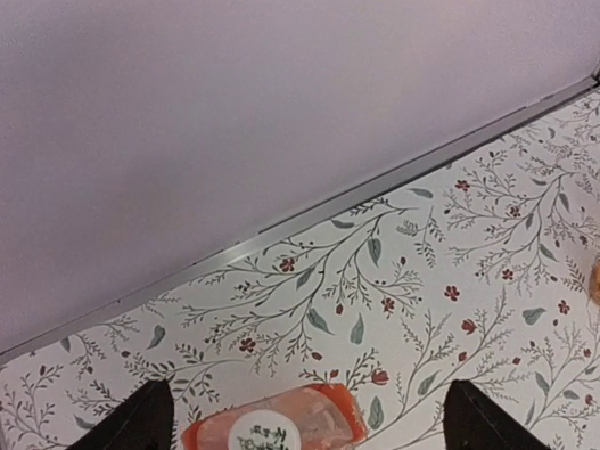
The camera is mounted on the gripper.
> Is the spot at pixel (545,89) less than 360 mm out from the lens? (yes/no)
no
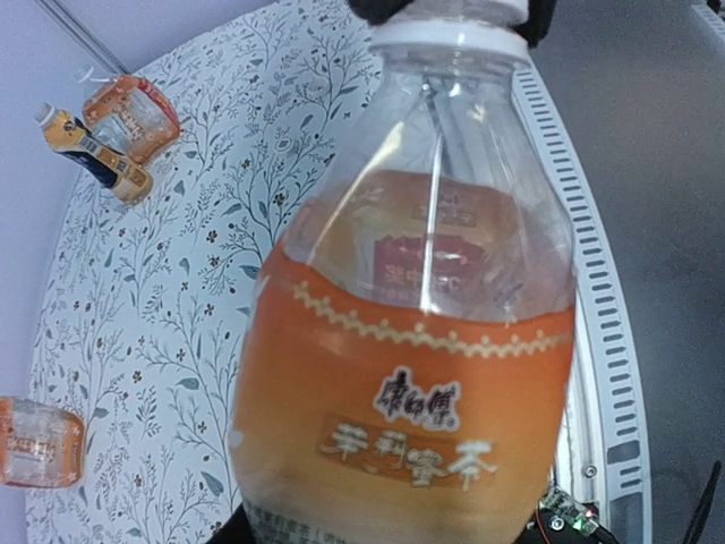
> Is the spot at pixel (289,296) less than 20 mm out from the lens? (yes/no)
no
